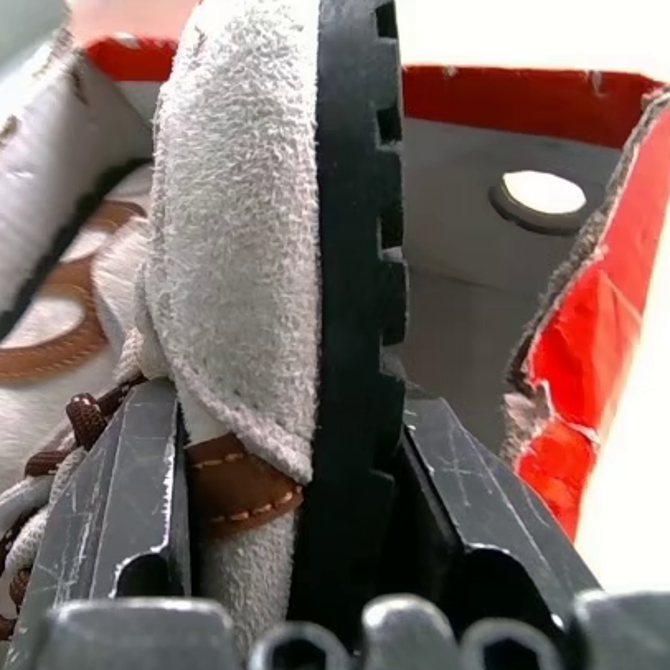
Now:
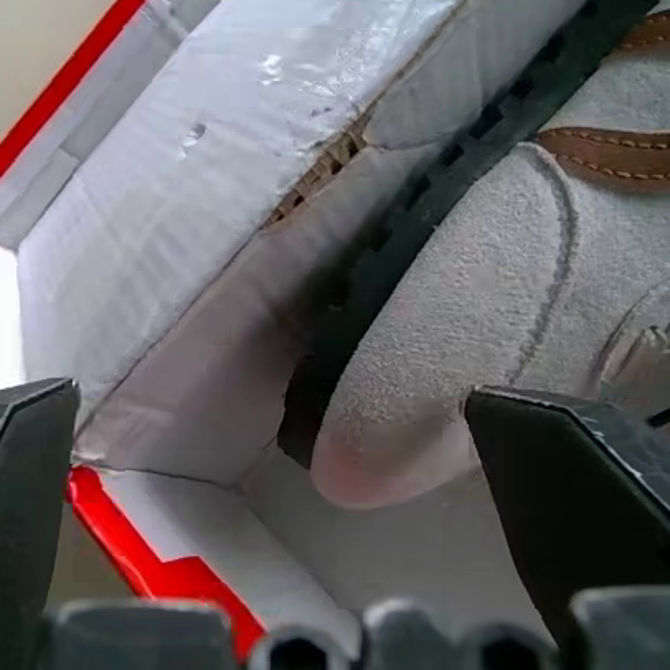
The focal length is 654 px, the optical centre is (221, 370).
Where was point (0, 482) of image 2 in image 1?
on the gripper
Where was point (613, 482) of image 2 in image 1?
on the gripper
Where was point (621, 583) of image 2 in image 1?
on the gripper
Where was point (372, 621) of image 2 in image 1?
on the gripper
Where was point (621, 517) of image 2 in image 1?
on the gripper
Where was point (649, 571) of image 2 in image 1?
on the gripper
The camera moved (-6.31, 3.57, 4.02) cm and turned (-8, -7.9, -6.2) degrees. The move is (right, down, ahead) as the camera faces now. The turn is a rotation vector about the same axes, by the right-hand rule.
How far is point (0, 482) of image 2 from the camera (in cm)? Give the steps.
Match in image 1: it moves with the camera, so can't triangulate
Depth by eye: about 6.7 cm
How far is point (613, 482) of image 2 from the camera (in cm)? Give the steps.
Match in image 1: it moves with the camera, so can't triangulate
Depth by eye: about 6.7 cm
